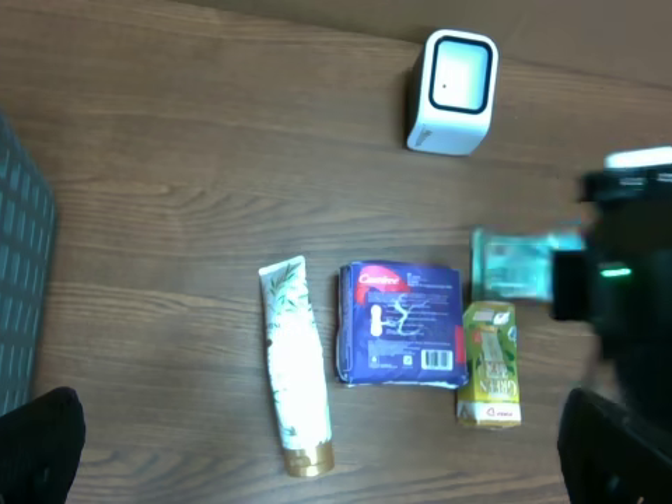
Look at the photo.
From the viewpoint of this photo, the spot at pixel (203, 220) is 51 centimeters away.
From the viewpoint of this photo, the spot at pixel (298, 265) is 46 centimeters away.
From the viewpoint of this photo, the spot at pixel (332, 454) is 45 centimeters away.
